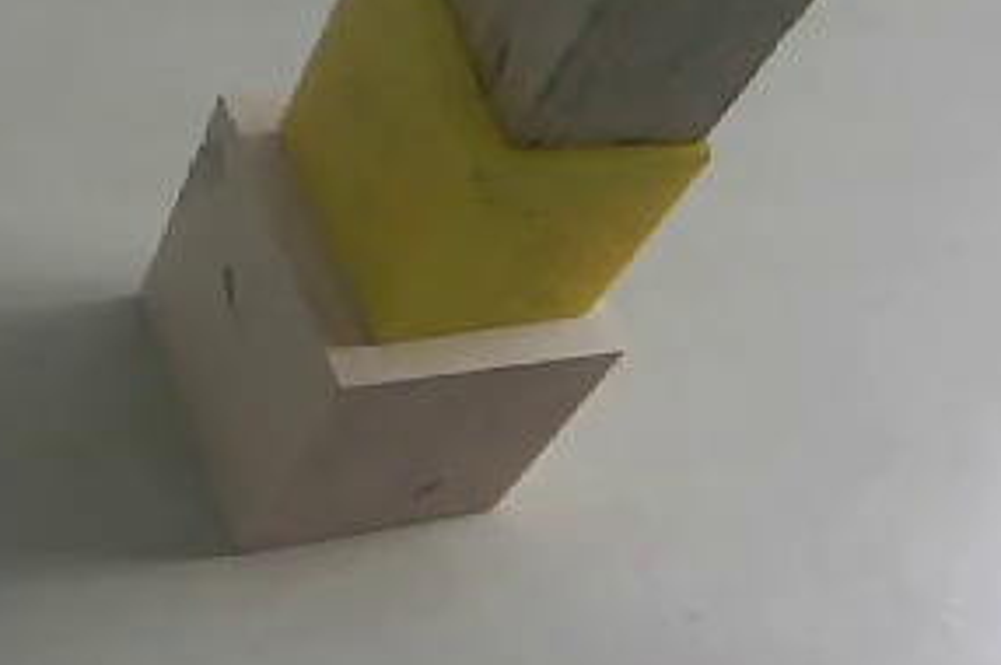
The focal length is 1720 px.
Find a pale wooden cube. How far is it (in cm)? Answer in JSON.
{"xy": [330, 432], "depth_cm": 38.8}
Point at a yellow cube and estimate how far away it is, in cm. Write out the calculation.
Location: (463, 229)
Opposite edges: (309, 71), (603, 287)
Apparent size = sqrt((603 - 309)^2 + (287 - 71)^2) = 365 px
Real size ≈ 8.0 cm
Distance from the camera = focal length * real size / apparent size = 1720 * 8.0 / 365 = 37.7 cm
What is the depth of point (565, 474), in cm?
48.8
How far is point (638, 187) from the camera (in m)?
0.362
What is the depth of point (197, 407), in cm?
43.6
